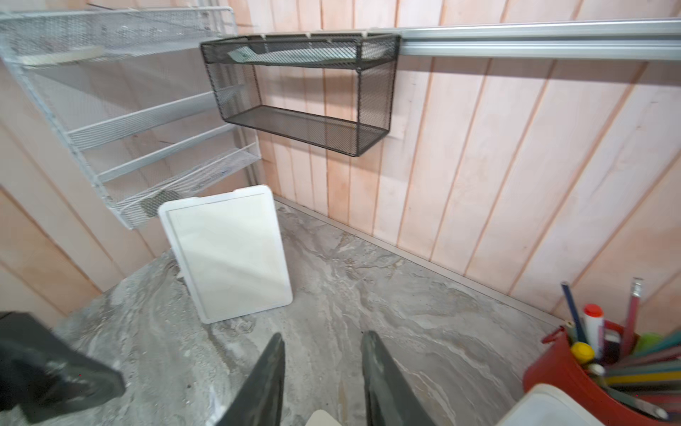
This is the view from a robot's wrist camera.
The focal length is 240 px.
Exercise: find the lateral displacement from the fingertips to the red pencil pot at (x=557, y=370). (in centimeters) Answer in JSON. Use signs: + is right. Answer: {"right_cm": 27.2}
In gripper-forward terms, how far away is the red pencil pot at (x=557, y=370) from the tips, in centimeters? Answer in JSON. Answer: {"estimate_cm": 11.3}
